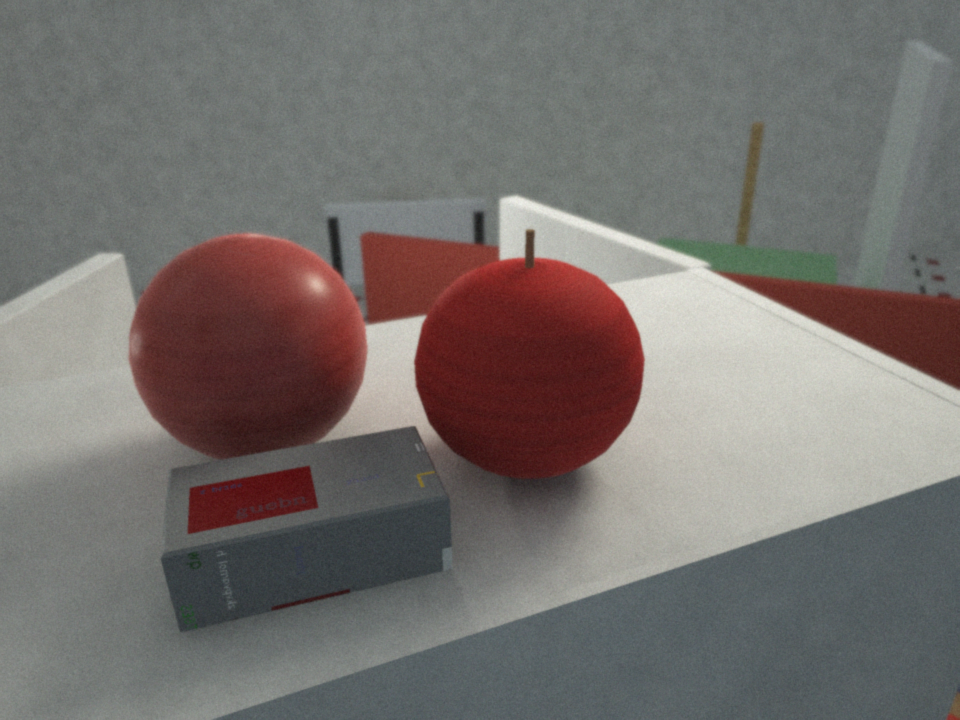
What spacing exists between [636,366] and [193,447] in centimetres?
12.3

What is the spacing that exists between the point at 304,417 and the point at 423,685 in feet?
0.248

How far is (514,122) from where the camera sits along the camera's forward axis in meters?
3.589

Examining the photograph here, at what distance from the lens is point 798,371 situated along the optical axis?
273 mm

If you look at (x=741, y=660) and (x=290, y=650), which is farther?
(x=741, y=660)

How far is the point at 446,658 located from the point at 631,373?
0.274ft

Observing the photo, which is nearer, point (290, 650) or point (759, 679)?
point (290, 650)

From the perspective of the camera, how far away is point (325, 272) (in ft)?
0.685

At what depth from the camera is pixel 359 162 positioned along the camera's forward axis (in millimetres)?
3604

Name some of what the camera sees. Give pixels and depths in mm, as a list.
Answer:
- box (302, 525): 163 mm

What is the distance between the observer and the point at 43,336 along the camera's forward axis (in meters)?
0.354

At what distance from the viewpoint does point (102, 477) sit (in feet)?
0.720

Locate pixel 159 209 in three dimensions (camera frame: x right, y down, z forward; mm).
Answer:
(-1559, -732, 3614)

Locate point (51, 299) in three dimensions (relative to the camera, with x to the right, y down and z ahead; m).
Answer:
(-0.207, -0.029, 0.358)

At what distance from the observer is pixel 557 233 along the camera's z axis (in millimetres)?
463

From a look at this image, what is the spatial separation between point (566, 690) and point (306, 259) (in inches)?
5.21

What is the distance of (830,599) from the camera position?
0.703 feet
